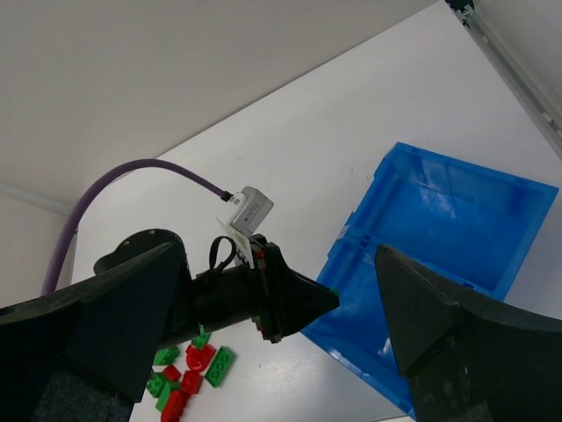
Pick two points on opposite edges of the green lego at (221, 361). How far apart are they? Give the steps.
Real size ≈ 6.6 cm
Opposite edges: (210, 383), (229, 349)
Size in pixels = √((229 − 210)² + (383 − 349)²) = 39 px
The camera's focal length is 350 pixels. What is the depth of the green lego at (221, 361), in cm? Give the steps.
Distance from the camera = focal length × real size / size in pixels = 350 × 6.6 / 39 = 59.2 cm
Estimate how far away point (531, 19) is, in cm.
53.4
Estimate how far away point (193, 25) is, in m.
0.662
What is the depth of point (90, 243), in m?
0.946
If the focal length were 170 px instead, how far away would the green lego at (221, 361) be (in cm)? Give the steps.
Distance from the camera = focal length × real size / size in pixels = 170 × 6.6 / 39 = 28.8 cm
